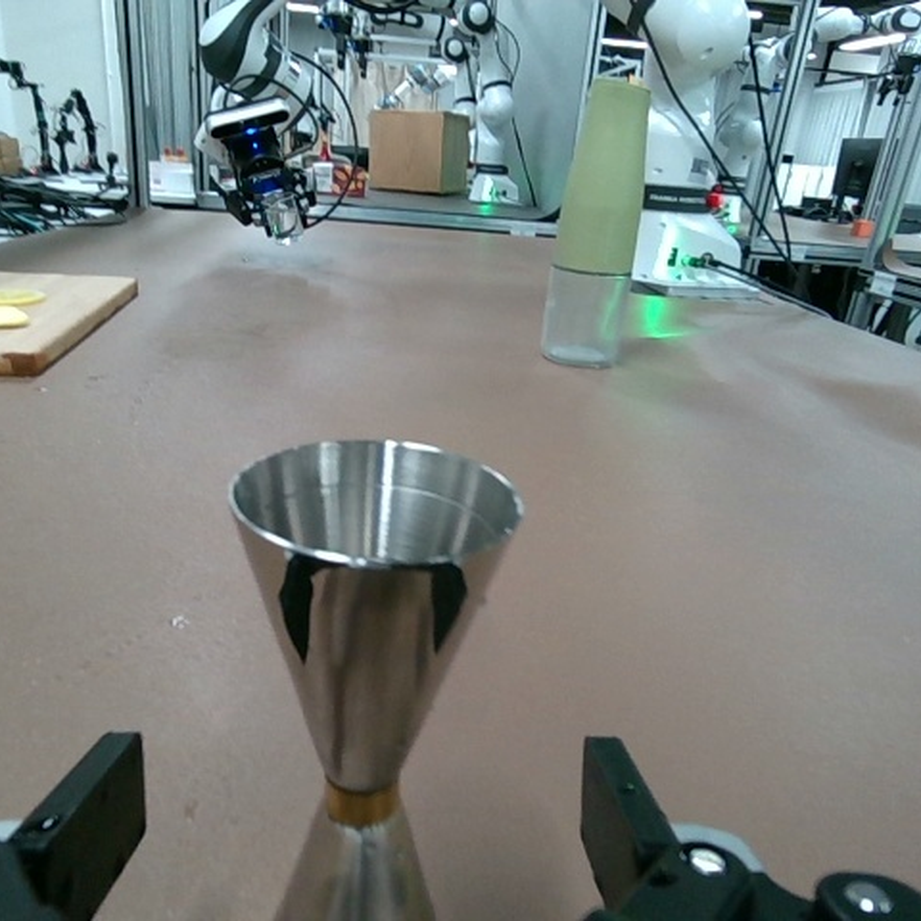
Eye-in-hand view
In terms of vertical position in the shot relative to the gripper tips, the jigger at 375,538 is further up.
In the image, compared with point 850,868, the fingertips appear higher.
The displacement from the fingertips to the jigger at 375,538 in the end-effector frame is 0.003 m right, 0.052 m up and 0.023 m back.
